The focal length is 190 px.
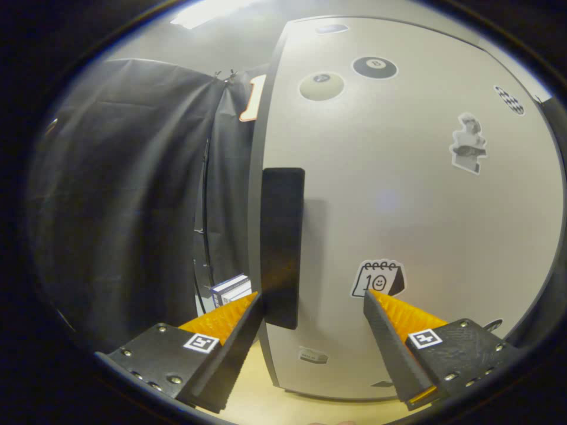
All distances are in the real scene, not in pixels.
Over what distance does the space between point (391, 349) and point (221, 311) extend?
0.347ft

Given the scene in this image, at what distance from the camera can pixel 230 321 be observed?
3.79 inches

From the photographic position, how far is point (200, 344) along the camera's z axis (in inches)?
2.55

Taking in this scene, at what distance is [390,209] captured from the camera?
115mm

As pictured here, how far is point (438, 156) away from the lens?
9.7cm

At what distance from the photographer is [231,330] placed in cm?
8.7

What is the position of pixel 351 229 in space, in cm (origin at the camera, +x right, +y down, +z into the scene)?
(4.7, 1.3, 12.7)

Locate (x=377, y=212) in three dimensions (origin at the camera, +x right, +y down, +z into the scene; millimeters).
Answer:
(63, -1, 118)

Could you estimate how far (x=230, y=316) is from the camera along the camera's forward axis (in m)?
0.103

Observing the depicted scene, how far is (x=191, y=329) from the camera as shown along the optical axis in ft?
0.270

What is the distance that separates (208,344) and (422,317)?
0.120m

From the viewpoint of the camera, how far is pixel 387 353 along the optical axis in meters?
0.067

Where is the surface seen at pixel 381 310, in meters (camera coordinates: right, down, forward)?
(0.060, 0.072, 0.096)

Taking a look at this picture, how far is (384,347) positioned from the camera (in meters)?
0.073
